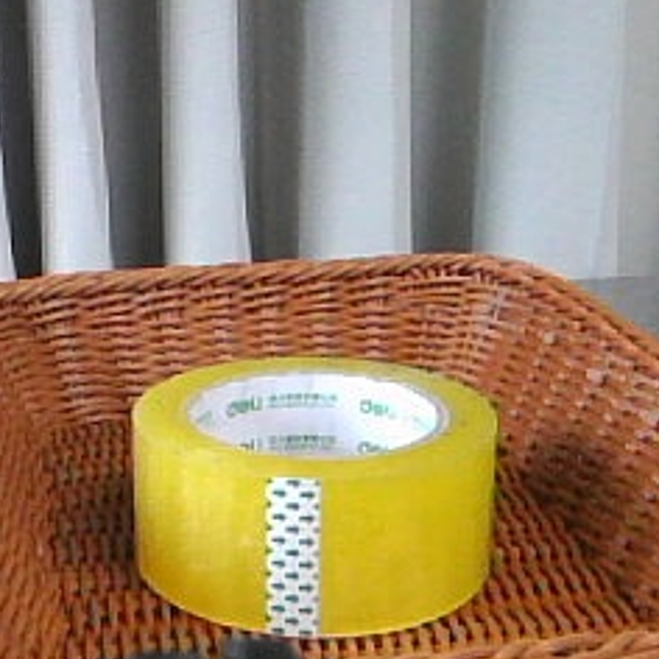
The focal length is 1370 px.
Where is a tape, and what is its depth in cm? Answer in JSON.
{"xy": [308, 490], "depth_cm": 36.4}
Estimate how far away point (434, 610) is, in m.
0.387
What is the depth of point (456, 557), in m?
0.387
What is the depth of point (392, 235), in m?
0.765
